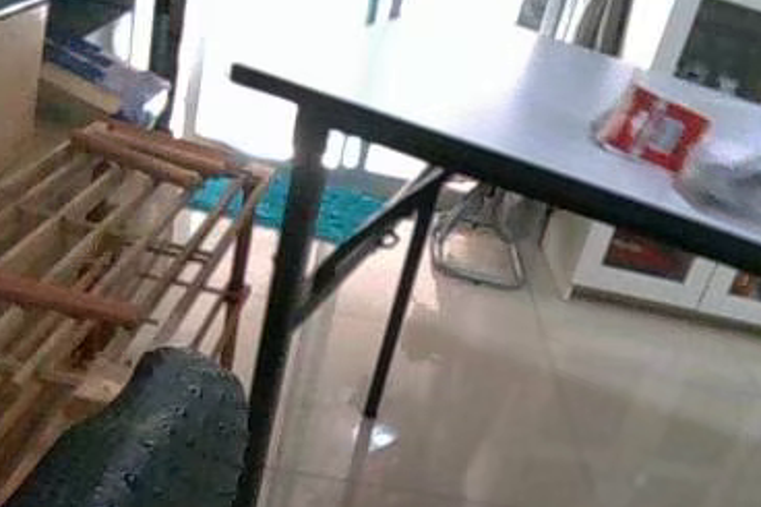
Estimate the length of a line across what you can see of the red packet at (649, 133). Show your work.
Physical span ≈ 4.8 cm
Opposite edges: (638, 157), (666, 100)
Span in pixels = sqrt((666 - 638)^2 + (157 - 100)^2) = 64 px
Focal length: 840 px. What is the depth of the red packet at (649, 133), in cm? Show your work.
Distance from the camera = focal length * physical span / span in pixels = 840 * 4.8 / 64 = 63.0 cm
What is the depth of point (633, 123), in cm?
66.1
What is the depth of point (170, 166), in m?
0.974
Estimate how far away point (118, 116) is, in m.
1.127
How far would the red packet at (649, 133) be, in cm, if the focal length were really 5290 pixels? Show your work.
Distance from the camera = focal length * physical span / span in pixels = 5290 * 4.8 / 64 = 396.8 cm
